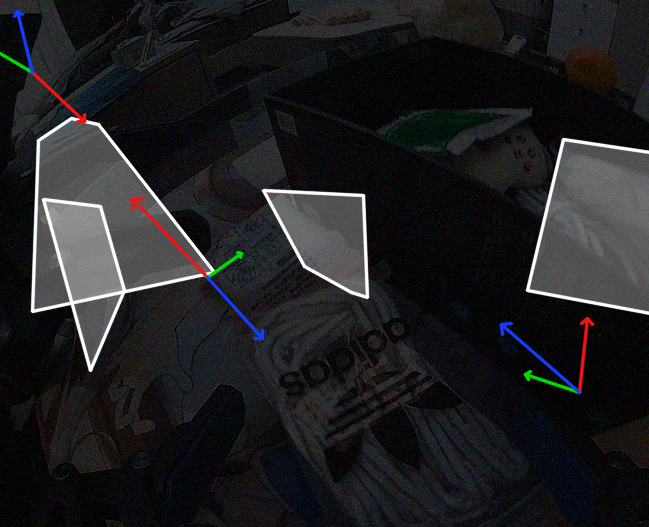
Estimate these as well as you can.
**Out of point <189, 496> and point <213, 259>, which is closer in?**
point <189, 496>

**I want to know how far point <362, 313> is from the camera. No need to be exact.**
107 millimetres

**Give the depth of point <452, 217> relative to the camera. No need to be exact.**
83 millimetres

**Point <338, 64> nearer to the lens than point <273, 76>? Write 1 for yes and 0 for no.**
1

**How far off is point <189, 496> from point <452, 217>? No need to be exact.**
103 millimetres

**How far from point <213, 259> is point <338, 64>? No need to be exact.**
103 millimetres

